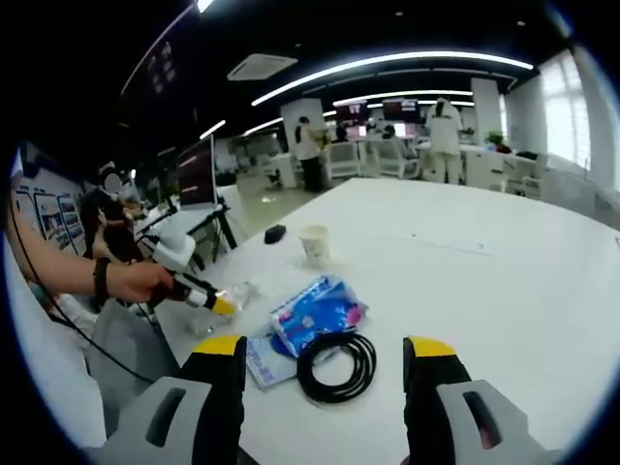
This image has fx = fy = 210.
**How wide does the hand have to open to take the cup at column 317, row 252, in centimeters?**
5.7 centimeters wide.

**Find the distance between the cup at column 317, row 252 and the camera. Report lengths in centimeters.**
Maybe 46.3 centimeters.

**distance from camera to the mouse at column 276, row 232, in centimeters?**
64.4 centimeters or so.

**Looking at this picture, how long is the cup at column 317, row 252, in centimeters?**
Roughly 9.9 centimeters at its longest.

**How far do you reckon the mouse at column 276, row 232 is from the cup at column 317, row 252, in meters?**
Best guess: 0.231 meters.

